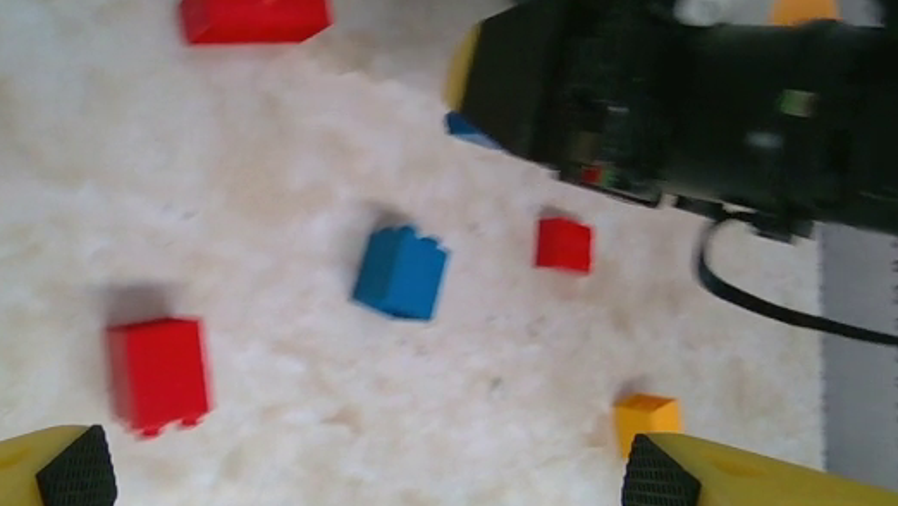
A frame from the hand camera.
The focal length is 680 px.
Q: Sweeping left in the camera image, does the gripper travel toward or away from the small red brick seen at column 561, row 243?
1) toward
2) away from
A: 2) away from
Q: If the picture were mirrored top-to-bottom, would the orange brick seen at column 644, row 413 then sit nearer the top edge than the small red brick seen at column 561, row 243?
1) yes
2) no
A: 1) yes
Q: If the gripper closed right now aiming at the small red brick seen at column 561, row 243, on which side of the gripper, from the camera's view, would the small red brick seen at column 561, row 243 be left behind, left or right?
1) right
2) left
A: 1) right
